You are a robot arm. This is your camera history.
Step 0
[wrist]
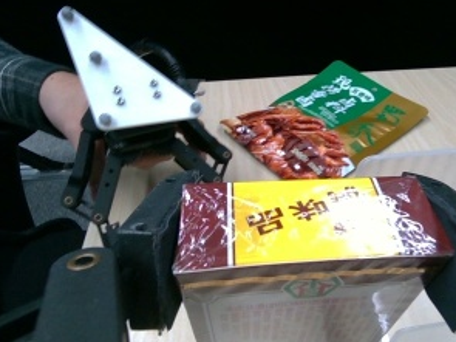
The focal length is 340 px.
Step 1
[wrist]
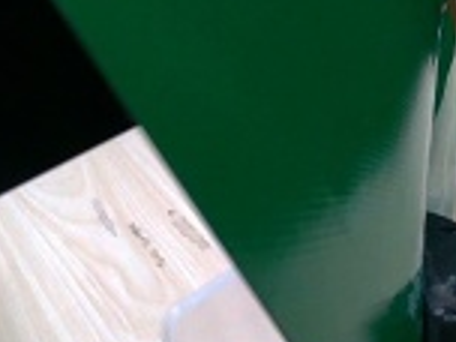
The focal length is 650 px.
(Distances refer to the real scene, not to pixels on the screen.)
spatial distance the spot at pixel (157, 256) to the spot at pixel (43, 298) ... 6.8cm
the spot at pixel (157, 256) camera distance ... 38.5cm
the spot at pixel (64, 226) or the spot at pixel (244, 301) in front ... the spot at pixel (244, 301)
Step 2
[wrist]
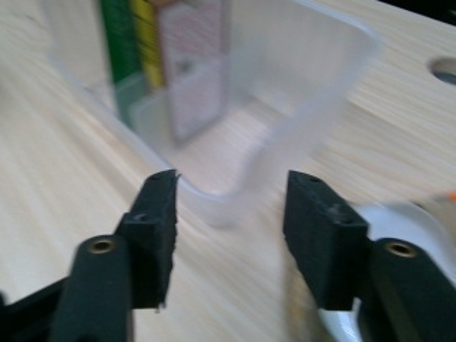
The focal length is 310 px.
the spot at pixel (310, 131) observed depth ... 20.8cm
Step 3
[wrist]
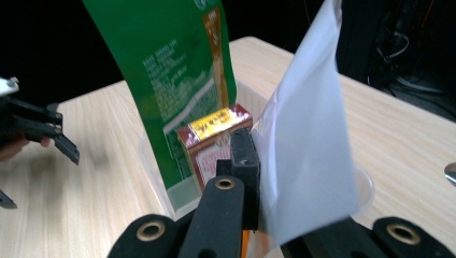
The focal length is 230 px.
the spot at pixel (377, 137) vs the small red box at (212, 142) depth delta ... 13.3cm
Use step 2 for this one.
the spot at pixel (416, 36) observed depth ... 36.1cm
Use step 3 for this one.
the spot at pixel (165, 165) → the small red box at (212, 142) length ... 4.6cm
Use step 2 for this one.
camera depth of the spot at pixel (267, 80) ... 28.2cm
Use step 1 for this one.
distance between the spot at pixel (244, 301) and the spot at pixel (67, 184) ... 27.9cm
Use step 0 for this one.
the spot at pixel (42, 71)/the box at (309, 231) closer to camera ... the box at (309, 231)
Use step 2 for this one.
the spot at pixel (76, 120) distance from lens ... 27.6cm
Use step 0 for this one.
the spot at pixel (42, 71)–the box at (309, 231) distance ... 31.3cm
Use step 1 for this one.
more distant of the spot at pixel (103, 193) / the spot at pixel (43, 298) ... the spot at pixel (103, 193)
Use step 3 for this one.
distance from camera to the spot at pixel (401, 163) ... 28.1cm
